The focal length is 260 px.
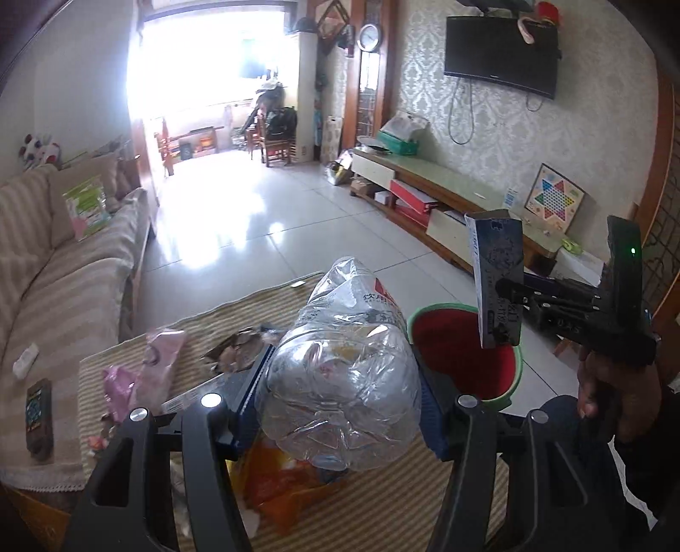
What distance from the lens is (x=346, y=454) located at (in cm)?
8.4

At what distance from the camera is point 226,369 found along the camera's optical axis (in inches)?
10.91

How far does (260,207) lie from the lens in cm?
181.0

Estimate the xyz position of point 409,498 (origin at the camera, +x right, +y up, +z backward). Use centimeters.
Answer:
(7.9, -24.2, -21.7)

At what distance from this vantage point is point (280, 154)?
2759 millimetres

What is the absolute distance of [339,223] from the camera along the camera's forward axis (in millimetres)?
1651

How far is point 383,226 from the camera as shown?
5.403 ft

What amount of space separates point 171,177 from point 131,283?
9.023 ft

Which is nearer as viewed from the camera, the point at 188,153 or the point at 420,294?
the point at 420,294

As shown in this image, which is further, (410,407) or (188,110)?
(188,110)

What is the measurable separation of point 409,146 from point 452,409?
196.4cm

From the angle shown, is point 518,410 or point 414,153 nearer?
point 518,410

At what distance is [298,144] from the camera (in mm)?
2689

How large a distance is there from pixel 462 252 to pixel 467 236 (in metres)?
0.099

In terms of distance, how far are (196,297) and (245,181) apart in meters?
1.629

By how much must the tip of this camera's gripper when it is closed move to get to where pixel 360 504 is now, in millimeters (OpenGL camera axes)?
(22, -207, -83)

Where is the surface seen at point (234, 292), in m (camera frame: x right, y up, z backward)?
(-0.481, -0.027, -1.115)

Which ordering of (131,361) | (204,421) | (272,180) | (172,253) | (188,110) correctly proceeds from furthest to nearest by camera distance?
(188,110) → (272,180) → (172,253) → (131,361) → (204,421)

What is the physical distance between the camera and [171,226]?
158.5cm

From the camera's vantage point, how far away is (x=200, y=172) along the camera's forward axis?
2632mm

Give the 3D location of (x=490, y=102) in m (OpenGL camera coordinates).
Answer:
(0.891, 1.096, -1.070)

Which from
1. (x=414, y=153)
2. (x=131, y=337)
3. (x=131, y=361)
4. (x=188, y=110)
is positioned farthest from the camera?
(x=188, y=110)

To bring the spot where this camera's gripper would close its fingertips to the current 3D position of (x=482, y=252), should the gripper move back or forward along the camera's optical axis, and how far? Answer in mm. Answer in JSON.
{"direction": "forward", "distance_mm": 91}

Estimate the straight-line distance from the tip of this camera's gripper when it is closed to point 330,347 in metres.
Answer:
0.041

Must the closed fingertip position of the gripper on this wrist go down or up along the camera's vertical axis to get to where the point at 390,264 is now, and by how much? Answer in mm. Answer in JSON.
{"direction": "up", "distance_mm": 146}

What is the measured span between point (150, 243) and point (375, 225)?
153.4 cm

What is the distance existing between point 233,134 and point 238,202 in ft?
8.793
